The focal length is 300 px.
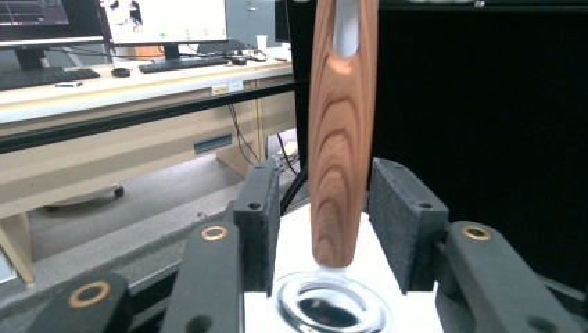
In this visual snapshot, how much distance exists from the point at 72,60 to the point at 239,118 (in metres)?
1.06

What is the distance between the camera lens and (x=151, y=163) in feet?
4.71

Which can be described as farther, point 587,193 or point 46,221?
point 46,221

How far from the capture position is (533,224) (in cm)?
100.4

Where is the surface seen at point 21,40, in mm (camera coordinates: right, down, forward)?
(-1154, -532, 1267)

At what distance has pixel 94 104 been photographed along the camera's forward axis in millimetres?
1130

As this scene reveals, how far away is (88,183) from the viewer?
4.241 ft

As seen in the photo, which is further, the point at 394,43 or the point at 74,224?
the point at 74,224

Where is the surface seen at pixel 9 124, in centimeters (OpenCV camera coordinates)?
(-96.0, -14.3, 100.6)

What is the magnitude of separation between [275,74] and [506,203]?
1.18m

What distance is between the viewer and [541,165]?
37.02 inches

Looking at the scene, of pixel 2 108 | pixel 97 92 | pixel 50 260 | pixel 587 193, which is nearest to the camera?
pixel 587 193

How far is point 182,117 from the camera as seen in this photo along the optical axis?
1447 millimetres

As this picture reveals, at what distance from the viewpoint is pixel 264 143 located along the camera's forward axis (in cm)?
181.1

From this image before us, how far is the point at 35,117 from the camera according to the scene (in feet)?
3.39

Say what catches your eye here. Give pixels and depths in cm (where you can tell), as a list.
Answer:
- wooden desk [104, 90]: 117.0 cm
- wooden handle [340, 154]

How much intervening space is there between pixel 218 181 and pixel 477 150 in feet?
4.91

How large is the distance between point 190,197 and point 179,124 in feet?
1.81
